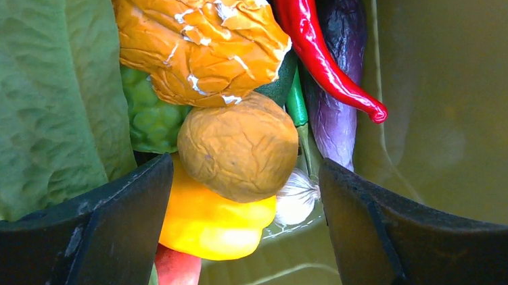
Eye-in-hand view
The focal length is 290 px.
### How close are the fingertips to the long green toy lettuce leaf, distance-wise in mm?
About 84 millimeters.

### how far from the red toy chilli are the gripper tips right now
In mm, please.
roughly 68 millimeters

